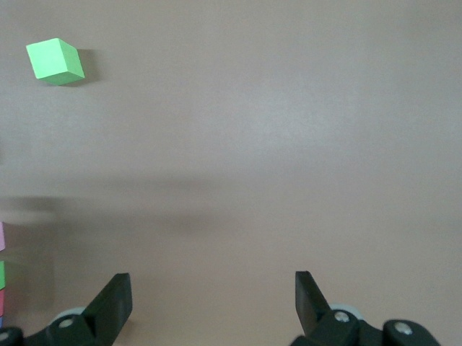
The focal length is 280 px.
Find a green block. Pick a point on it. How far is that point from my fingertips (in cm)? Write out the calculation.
Where the fingertips would meet: at (214, 275), depth ≈ 16.4 cm
Green block: at (55, 60), depth ≈ 50.9 cm
Ahead = object depth − fingertip depth = 50.9 − 16.4 = 34.5 cm
Right of the fingertips ≈ -31.6 cm
Down from the fingertips ≈ -26.8 cm
Straight-line distance = √(ahead² + right² + down²) = √(34.5² + (-31.6)² + (-26.8)²) = 53.9 cm
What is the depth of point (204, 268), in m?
0.606
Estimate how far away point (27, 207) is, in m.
0.593
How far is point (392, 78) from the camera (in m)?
0.554
